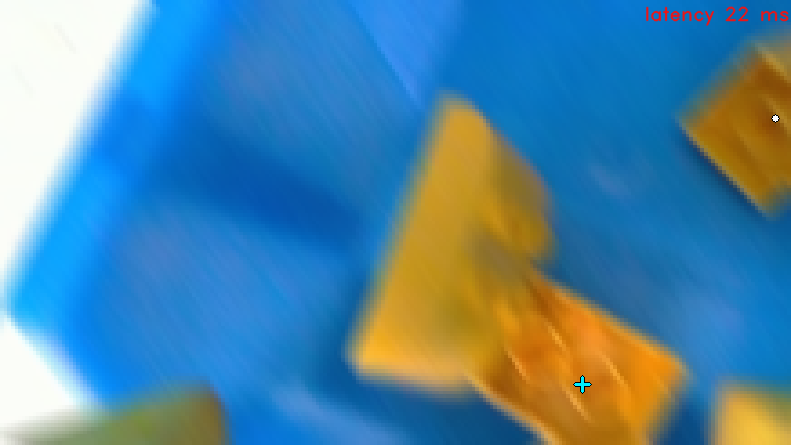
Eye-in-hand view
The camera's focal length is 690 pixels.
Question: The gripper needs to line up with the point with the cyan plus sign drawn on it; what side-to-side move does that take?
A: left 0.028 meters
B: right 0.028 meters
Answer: B: right 0.028 meters

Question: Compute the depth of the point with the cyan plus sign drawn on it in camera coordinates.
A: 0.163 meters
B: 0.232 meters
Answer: A: 0.163 meters

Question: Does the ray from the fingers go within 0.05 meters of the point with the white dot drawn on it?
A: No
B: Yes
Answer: A: No

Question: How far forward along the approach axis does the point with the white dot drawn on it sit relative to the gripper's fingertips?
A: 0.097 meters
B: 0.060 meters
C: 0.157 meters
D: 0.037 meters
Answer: A: 0.097 meters

